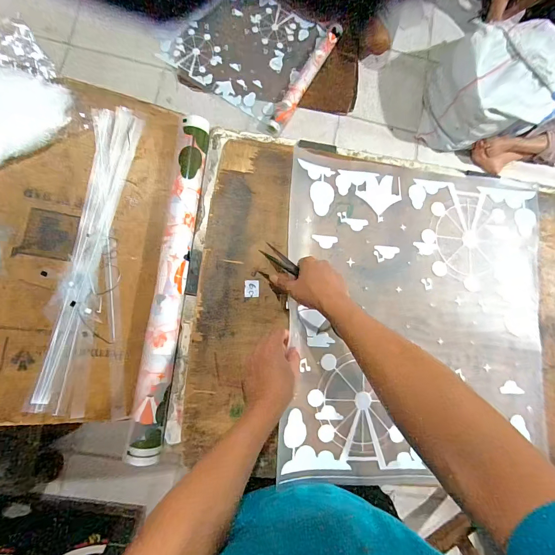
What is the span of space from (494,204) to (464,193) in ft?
0.231

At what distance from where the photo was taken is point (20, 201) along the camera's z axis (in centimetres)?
53.0

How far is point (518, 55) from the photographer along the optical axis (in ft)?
4.458

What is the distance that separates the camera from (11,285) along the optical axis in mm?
517

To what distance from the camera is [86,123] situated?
22.38 inches

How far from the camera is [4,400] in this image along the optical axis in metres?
0.500

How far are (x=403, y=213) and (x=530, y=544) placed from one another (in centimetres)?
53.8

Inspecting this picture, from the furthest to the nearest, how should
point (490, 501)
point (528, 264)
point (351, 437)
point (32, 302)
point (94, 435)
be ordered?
1. point (94, 435)
2. point (528, 264)
3. point (351, 437)
4. point (32, 302)
5. point (490, 501)

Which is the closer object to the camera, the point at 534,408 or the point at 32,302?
the point at 32,302

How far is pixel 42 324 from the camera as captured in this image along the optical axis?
0.526m

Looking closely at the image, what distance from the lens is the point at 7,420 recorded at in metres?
0.501

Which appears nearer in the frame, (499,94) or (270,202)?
(270,202)

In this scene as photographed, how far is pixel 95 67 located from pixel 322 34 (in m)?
1.013

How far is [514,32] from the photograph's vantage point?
4.492ft

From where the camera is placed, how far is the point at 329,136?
149.7 centimetres

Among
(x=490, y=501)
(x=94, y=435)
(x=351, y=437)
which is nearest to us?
(x=490, y=501)

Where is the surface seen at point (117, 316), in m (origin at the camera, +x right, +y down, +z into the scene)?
(-0.276, 0.067, 0.562)

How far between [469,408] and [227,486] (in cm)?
26.3

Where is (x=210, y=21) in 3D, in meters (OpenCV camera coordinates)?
(-0.297, -1.133, 1.440)

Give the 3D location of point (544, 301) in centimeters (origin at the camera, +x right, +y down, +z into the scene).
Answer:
(54.5, 4.9, 66.4)

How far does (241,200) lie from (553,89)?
1545mm

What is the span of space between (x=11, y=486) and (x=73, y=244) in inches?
39.95

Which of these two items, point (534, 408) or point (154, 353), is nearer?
point (154, 353)
